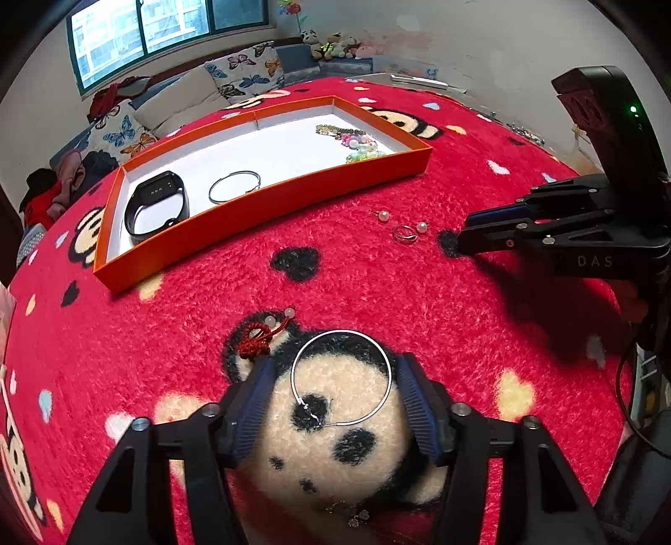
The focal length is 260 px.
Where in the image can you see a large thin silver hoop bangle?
(342, 377)

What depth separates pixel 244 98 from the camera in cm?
129.6

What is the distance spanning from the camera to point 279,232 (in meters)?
0.18

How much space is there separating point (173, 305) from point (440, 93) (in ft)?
2.29

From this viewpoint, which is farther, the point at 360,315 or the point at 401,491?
the point at 360,315

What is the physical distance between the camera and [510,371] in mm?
118

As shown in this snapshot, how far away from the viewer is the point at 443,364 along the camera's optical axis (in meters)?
0.12

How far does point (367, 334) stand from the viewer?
0.13 m

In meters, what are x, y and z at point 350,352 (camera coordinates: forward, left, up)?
(0.127, -0.007, -0.031)

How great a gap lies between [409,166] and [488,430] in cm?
21.5

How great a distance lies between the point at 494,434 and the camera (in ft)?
0.21

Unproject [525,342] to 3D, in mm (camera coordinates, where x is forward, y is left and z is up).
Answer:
(127, -119, -32)

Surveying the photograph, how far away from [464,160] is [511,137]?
20.2 cm

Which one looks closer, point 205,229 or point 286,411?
point 286,411

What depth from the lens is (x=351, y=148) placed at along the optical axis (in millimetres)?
244

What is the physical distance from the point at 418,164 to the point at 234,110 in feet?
1.15

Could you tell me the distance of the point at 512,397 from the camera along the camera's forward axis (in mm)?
110

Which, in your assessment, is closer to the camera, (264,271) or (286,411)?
(286,411)
